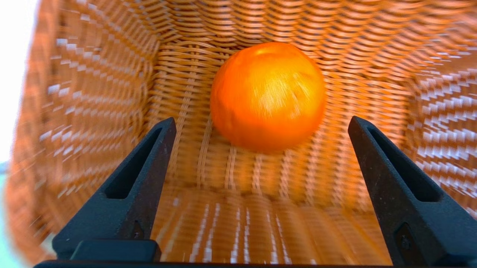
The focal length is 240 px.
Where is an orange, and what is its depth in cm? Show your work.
Location: (268, 94)
Edge pixels: (211, 98), (326, 98)
Size in the image = 326 − 211 = 115 px
Real size ≈ 7.6 cm
Distance = focal length × real size / size in the image = 240 × 7.6 / 115 = 15.9 cm
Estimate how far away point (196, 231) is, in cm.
15.5
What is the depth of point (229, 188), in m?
0.204
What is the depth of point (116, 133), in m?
0.176
